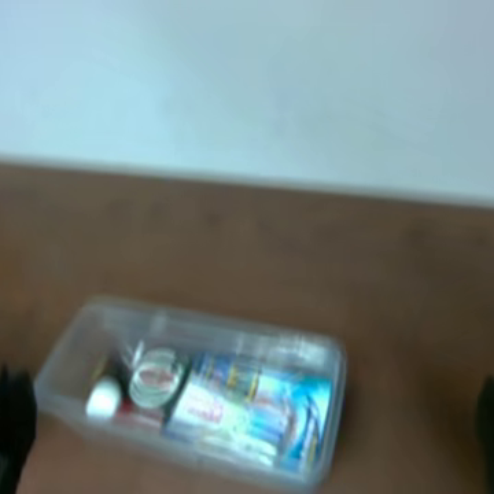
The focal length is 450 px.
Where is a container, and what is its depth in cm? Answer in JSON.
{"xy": [205, 389], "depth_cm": 49.8}
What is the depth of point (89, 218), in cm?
82.5
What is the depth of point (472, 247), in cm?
65.3
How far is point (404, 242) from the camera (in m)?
0.679
